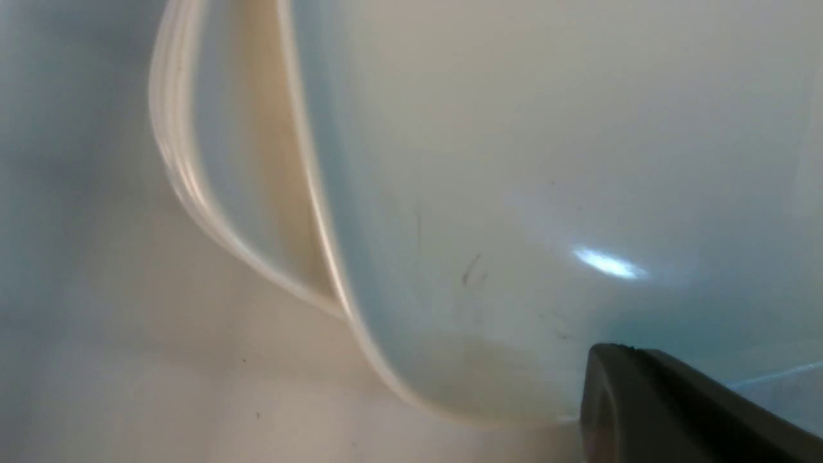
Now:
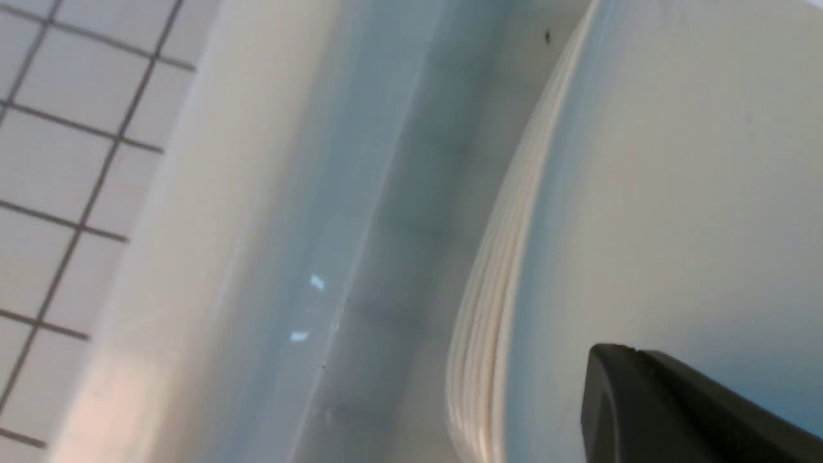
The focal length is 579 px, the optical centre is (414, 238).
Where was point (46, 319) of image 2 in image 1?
out of view
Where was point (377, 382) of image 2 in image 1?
[73, 129]
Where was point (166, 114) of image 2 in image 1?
out of view
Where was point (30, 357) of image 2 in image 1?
out of view
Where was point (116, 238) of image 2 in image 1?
out of view
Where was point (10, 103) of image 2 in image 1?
out of view
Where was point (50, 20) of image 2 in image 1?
out of view
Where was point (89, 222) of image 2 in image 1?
out of view
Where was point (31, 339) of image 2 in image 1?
out of view
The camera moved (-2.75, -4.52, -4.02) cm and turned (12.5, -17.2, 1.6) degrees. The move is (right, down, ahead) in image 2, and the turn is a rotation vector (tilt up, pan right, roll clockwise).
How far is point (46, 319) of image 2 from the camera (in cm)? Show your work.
In image 1: out of view, so can't triangulate
Estimated depth ≈ 23.1 cm
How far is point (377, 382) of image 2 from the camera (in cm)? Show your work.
In image 1: (73, 129)
Lens distortion: small
With the camera's turn undone = (73, 129) rotated by (-12.5, 17.2, -1.6) degrees = (280, 269)
Disparity in y = 269 − 382 = -113 px
Pixels from centre = 269 − 238 = 31 px
Depth = (focal length × move down − pixels from centre × move ahead) ÷ disparity = (579 × (-4.52) − 31 × (-4.02)) ÷ (-113) = (-2617.08 − (-124.62)) ÷ (-113) = -2492.46 ÷ (-113) = 22.1 cm
